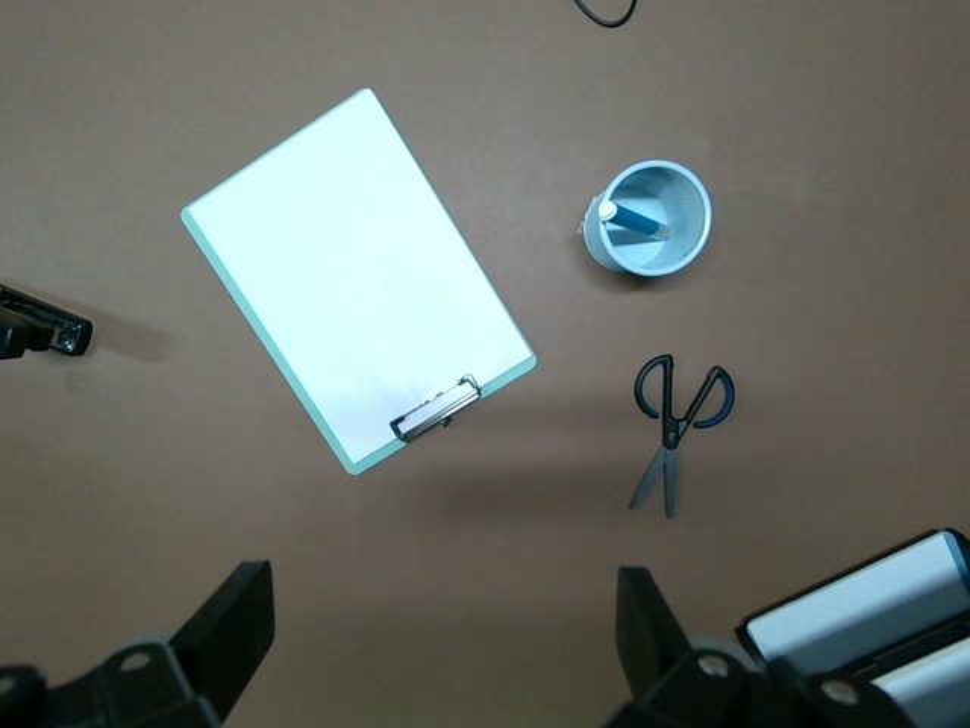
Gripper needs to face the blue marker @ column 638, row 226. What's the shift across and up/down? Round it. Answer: Right by 14 cm, then up by 14 cm
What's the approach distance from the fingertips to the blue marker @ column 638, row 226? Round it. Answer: 35 cm
